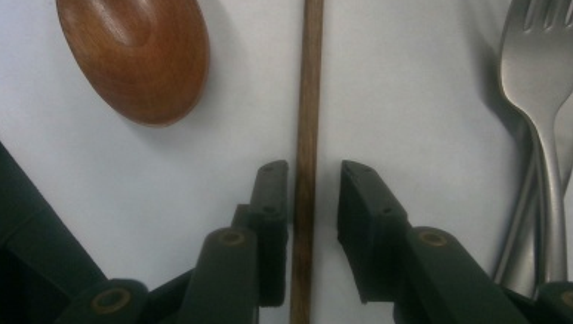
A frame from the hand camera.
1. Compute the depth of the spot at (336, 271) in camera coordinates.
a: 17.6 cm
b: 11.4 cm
b
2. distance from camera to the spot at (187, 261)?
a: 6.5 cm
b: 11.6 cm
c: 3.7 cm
b
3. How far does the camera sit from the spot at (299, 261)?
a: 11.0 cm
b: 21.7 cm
a
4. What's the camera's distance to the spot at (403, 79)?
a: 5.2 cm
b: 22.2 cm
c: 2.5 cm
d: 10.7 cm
d
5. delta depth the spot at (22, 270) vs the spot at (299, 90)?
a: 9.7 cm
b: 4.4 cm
b
